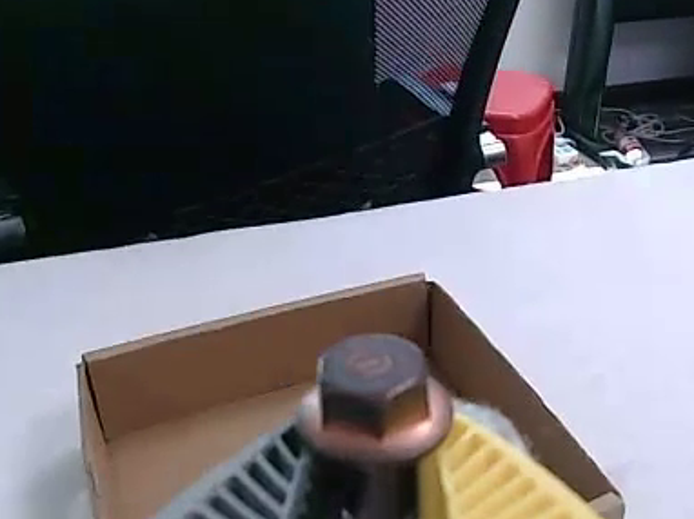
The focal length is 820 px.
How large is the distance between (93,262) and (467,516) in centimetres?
42.5

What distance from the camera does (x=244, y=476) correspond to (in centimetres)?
10.4

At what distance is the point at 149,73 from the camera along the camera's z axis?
2.228ft

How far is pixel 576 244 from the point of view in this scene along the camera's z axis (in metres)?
0.496

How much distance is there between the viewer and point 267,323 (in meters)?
0.359

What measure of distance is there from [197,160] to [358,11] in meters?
0.199

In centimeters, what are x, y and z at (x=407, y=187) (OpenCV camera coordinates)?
(6.5, -7.6, 86.7)

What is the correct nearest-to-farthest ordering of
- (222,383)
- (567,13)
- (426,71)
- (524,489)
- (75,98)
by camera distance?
(524,489)
(222,383)
(75,98)
(426,71)
(567,13)

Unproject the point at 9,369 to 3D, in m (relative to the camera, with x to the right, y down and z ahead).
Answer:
(-0.159, 0.052, 0.402)

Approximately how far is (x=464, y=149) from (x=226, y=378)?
556 millimetres

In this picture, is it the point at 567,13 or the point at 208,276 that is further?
the point at 567,13

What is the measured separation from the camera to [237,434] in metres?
0.351

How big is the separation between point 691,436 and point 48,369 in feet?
0.974

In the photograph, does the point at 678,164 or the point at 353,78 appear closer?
the point at 678,164

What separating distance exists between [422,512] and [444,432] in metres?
0.012

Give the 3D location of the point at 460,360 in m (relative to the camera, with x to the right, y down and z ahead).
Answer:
(0.051, 0.045, 0.366)

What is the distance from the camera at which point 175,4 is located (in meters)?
0.640

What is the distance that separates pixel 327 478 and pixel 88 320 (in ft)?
1.149

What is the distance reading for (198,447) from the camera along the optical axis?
1.133 ft

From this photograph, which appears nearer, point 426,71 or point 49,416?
point 49,416

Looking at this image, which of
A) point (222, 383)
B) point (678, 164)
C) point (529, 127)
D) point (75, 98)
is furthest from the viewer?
point (529, 127)

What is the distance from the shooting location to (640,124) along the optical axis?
231.1 centimetres

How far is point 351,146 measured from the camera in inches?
31.51
